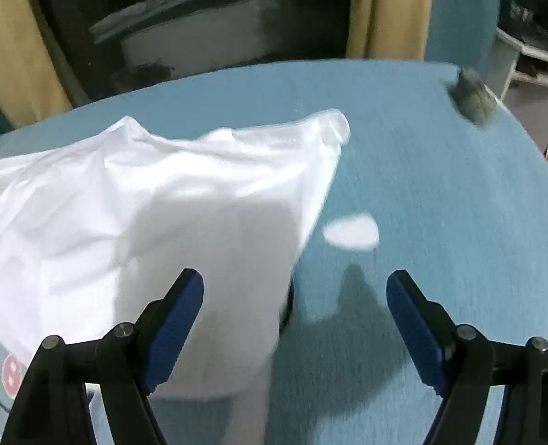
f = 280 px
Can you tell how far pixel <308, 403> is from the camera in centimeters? ~12.1 cm.
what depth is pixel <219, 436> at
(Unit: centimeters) ~11.5 cm.
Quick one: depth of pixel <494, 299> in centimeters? ~12.8 cm.
